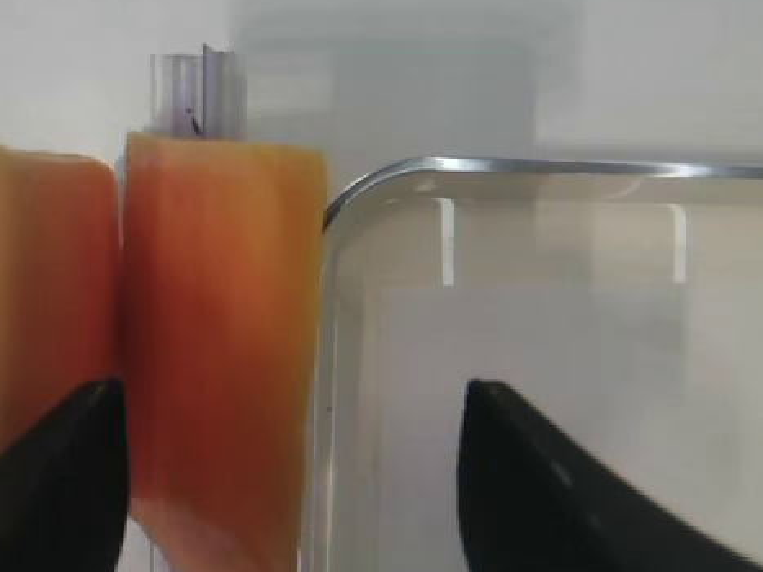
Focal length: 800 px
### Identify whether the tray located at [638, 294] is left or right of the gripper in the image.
right

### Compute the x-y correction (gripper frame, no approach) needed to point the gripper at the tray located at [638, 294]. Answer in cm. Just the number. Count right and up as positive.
(9.2, -2.4)

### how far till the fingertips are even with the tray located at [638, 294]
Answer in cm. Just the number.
8.8

